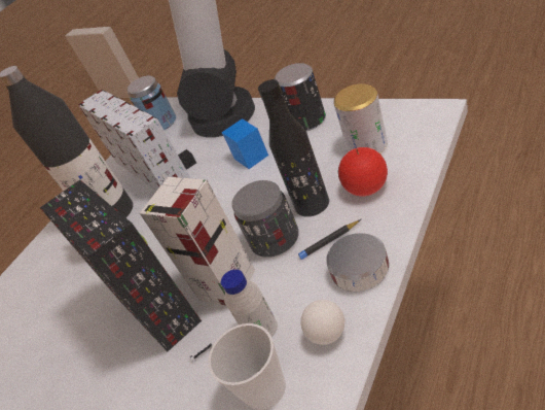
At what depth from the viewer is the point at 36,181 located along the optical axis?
273.2 cm

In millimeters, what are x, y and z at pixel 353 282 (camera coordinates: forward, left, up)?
(727, -110, -105)

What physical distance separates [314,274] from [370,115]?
28.2 cm

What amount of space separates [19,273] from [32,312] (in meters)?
0.12

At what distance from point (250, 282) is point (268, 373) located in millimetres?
124

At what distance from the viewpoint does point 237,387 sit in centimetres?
60.7

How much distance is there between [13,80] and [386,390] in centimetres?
109.0

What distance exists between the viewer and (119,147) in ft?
3.50

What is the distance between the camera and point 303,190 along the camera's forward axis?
0.84m

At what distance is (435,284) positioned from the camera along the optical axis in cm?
156.5

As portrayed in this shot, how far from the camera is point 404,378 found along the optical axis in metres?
1.39

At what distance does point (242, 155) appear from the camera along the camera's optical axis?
39.63 inches

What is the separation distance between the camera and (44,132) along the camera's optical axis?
2.927 ft

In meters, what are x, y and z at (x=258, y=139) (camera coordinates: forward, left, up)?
(1.011, 0.024, 0.120)

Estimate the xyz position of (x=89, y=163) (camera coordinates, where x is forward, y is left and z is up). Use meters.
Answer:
(0.957, 0.310, 0.071)

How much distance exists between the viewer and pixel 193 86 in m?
1.07

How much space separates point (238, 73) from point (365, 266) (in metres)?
2.33
